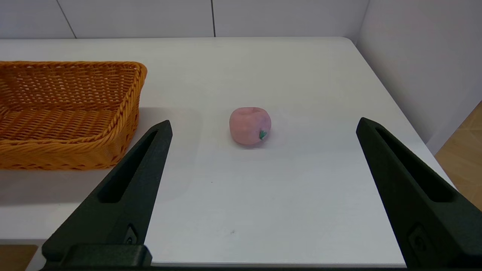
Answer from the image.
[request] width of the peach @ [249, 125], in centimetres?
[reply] I'd estimate 6.4 centimetres.
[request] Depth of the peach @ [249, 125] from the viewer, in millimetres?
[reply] 360 millimetres.
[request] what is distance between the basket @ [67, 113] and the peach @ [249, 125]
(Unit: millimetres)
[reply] About 351 millimetres apart.
